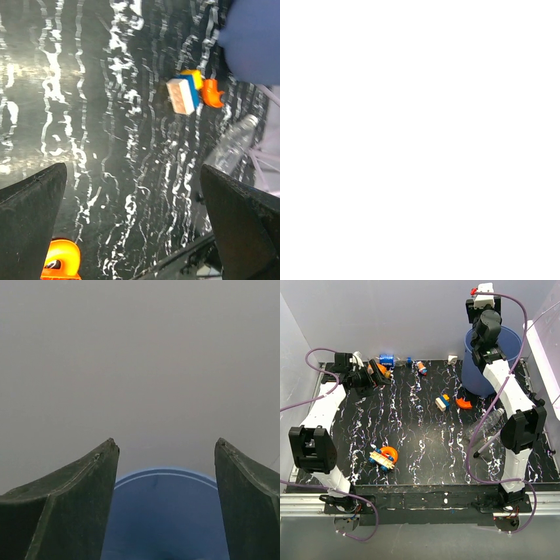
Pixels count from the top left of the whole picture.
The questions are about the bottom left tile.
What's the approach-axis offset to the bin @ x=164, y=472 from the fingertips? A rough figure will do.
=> 9 cm forward.
